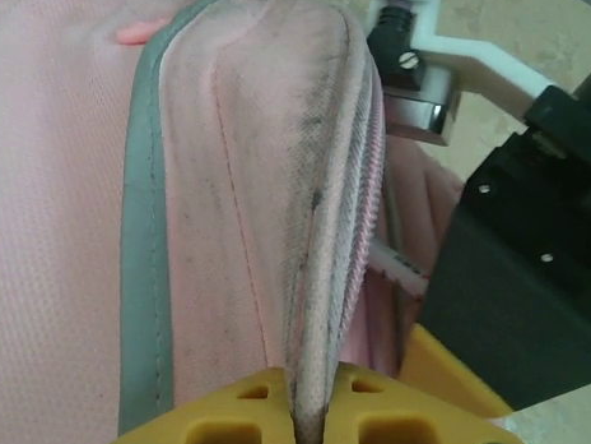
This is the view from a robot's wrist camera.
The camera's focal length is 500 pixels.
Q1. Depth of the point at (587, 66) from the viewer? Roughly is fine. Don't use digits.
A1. forty-two centimetres

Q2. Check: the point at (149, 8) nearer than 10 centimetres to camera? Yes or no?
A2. no

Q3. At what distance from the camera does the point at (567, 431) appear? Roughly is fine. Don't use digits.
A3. twenty-eight centimetres

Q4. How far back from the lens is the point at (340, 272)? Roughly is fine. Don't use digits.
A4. eight centimetres

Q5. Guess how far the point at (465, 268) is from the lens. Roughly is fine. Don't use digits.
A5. fourteen centimetres

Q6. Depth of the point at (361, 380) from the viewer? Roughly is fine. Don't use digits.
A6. eight centimetres

